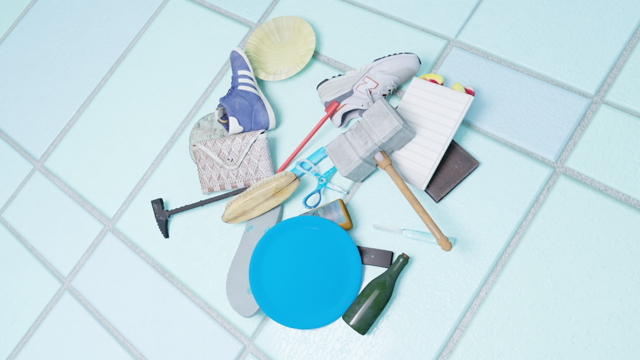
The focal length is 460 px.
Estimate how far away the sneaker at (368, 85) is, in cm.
101.3
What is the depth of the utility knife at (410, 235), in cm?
91.9
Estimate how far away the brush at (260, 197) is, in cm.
99.1
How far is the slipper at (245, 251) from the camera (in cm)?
98.2
